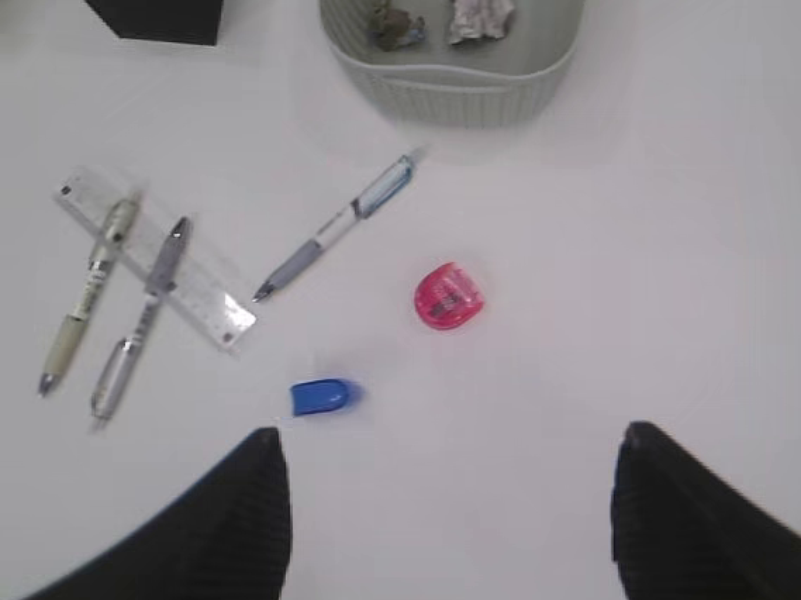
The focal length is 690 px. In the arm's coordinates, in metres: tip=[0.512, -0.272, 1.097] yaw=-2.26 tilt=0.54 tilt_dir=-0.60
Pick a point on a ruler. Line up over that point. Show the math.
Ruler: pixel (89, 193)
Spot straight below the gripper: (462, 397)
Offset right in the picture ≈ -0.252 m
Offset up in the picture ≈ 0.139 m
Picture right, in the arm's axes = (cos(yaw), sin(yaw)) = (cos(-2.26), sin(-2.26)) = (-0.636, -0.772)
Picture up, in the arm's axes = (-sin(yaw), cos(yaw)) = (0.772, -0.636)
Move = offset right · picture right + offset up · picture up = -0.252 · (-0.636, -0.772) + 0.139 · (0.772, -0.636) = (0.268, 0.106) m
Goal = tip + move = (0.512, -0.272) + (0.268, 0.106) = (0.780, -0.166) m
Distance to move = √(0.268² + 0.106²) = 0.288 m
Lined up before moving (within 0.02 m)? 0.288 ≥ 0.02, so no
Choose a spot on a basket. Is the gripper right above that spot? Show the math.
Basket: pixel (493, 83)
Spot straight below the gripper: (462, 397)
Offset right in the picture ≈ 0.019 m
Offset up in the picture ≈ 0.175 m
Picture right, in the arm's axes = (cos(yaw), sin(yaw)) = (cos(-2.26), sin(-2.26)) = (-0.636, -0.772)
Picture up, in the arm's axes = (-sin(yaw), cos(yaw)) = (0.772, -0.636)
Move = offset right · picture right + offset up · picture up = 0.019 · (-0.636, -0.772) + 0.175 · (0.772, -0.636) = (0.123, -0.126) m
Goal = tip + move = (0.512, -0.272) + (0.123, -0.126) = (0.635, -0.398) m
Distance to move = √(0.123² + (-0.126)²) = 0.176 m
Lined up (within 0.02 m)? 0.176 ≥ 0.02, so no
